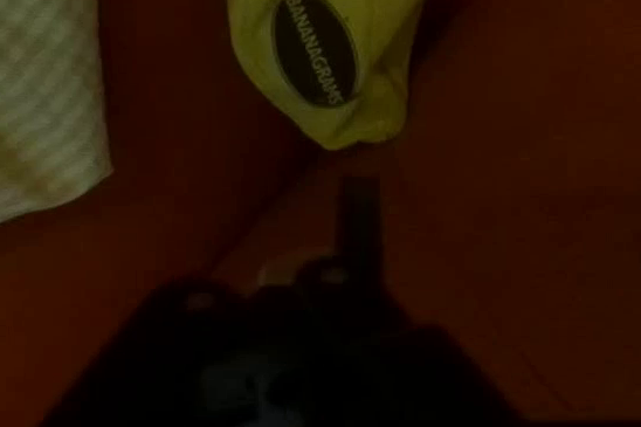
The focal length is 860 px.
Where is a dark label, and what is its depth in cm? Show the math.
Pixel: (311, 39)
Endpoints: (279, 61), (349, 37)
Apparent span = √((349 - 279)² + (61 - 37)²) = 74 px
True span ≈ 3.0 cm
Depth = focal length · true span / apparent span = 860 · 3.0 / 74 = 34.9 cm
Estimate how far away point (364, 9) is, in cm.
35.0
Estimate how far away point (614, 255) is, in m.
0.281
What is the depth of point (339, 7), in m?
0.347
